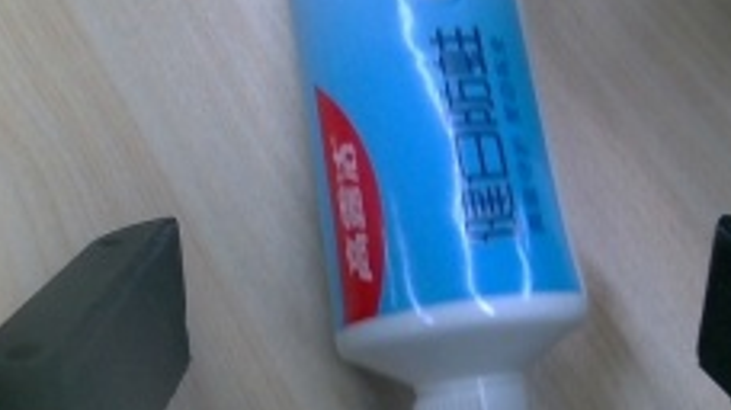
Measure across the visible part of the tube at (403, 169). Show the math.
True size ~ 3.3 cm
Edges: (317, 182), (543, 150)
Size in the image = sqrt((543 - 317)**2 + (182 - 150)**2) = 228 px
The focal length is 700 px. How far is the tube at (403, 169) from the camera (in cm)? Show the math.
Depth = focal length * true size / size in the image = 700 * 3.3 / 228 = 10.1 cm
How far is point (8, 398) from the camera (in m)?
0.06
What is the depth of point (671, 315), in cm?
12.7
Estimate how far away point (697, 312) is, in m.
0.13
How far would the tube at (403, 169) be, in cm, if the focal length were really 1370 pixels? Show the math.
Depth = focal length * true size / size in the image = 1370 * 3.3 / 228 = 19.8 cm
